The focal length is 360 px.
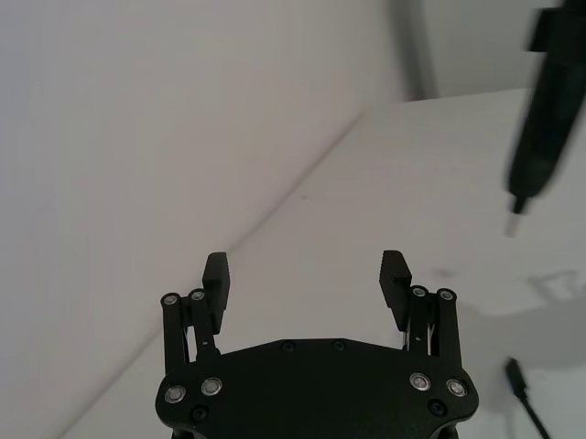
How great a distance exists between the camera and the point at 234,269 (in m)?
0.521

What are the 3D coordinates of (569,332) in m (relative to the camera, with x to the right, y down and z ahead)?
(0.247, 0.099, 0.316)

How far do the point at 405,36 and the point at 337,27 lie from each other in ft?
1.019

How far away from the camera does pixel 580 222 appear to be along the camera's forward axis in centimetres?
43.4

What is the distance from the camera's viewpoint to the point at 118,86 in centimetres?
43.4

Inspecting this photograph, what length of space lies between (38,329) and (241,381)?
0.399 metres

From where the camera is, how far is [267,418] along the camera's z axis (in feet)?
0.304

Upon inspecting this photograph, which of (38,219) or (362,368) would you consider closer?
(362,368)

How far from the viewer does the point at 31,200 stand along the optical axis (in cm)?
38.4

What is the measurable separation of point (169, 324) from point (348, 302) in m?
0.293

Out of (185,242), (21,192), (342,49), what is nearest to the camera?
(21,192)

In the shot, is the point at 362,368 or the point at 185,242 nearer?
the point at 362,368

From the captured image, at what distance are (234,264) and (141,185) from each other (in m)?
0.170

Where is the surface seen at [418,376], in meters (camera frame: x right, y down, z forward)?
(0.036, 0.045, 0.103)

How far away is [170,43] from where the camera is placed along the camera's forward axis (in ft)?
1.567

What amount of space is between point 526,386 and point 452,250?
0.181 meters

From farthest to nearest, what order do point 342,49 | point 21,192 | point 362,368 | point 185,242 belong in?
point 342,49, point 185,242, point 21,192, point 362,368

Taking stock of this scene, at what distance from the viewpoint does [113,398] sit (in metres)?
0.425

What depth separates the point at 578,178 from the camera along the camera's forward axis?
50.9cm

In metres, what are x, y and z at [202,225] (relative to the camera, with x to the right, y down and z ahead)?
(-0.140, 0.007, 0.567)

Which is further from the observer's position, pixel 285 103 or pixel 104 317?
pixel 285 103

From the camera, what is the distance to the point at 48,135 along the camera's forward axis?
0.392 m

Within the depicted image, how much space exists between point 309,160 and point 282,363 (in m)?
0.671
